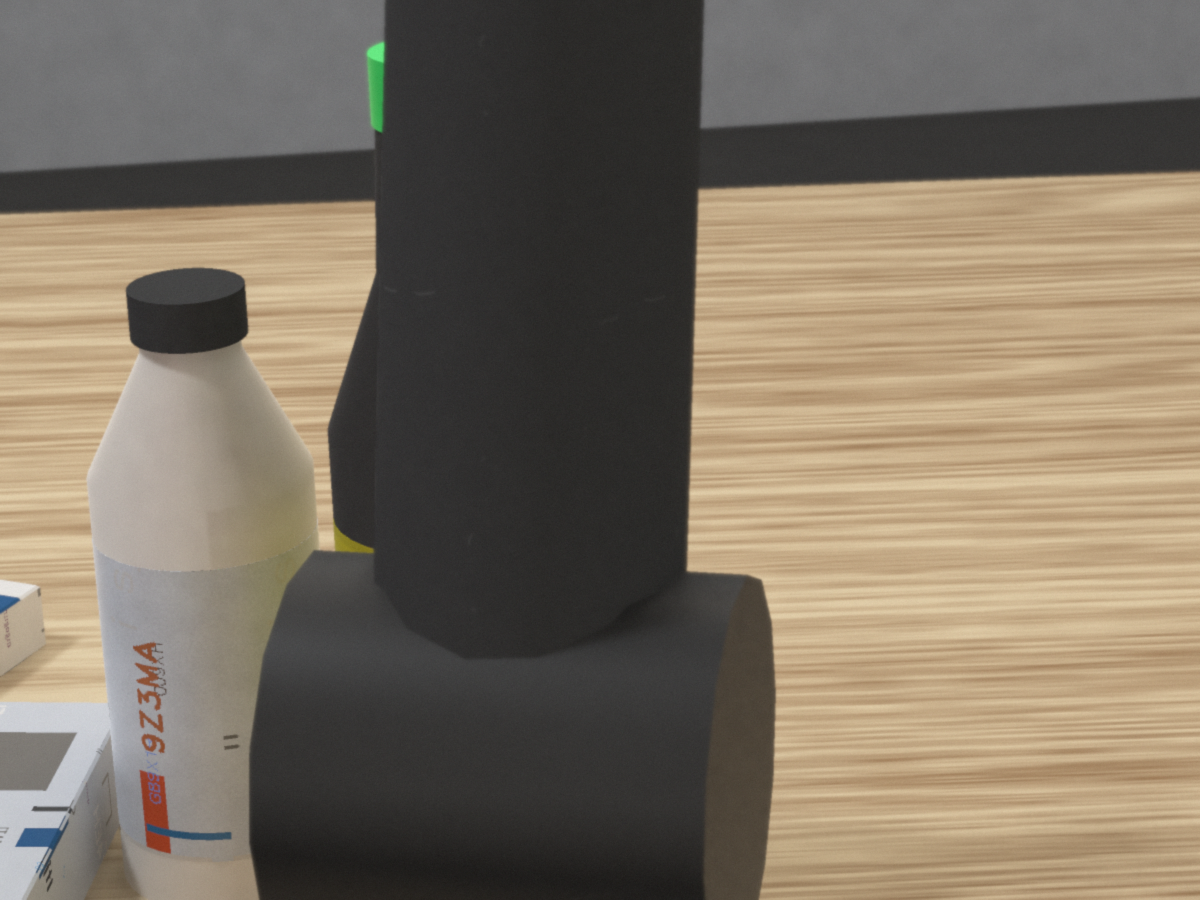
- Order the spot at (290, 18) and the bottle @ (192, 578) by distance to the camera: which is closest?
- In the depth comparison of the spot at (290, 18) and the bottle @ (192, 578), the closer one is the bottle @ (192, 578).
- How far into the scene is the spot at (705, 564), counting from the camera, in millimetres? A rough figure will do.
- The spot at (705, 564) sits 1036 mm from the camera.
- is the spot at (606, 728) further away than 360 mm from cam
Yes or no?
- Yes.
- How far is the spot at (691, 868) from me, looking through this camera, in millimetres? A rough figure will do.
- Along the camera's viewing axis, the spot at (691, 868) is 463 mm out.
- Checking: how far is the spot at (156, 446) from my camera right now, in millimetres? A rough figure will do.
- The camera is separated from the spot at (156, 446) by 791 mm.
